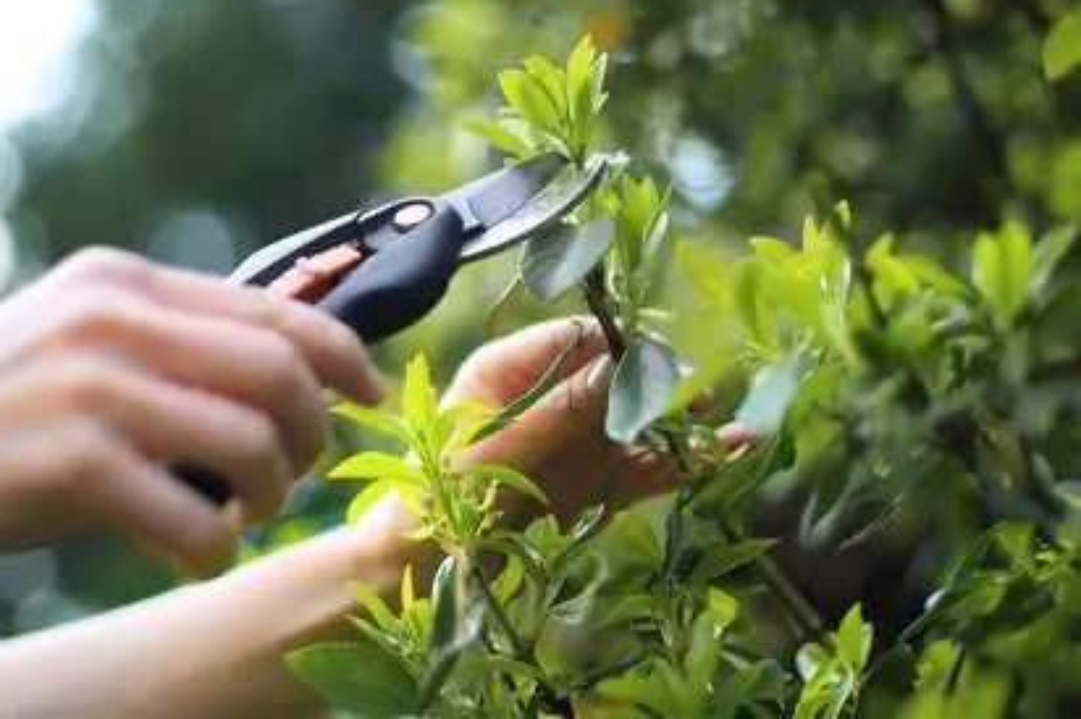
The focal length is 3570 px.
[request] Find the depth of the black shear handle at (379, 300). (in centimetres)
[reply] I'd say 121.3 centimetres.
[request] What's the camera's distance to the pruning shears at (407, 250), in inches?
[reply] 48.7 inches, roughly.
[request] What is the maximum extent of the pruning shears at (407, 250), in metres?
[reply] It comes to about 0.185 metres.
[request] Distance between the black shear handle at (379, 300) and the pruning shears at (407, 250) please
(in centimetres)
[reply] I'd say 3.1 centimetres.
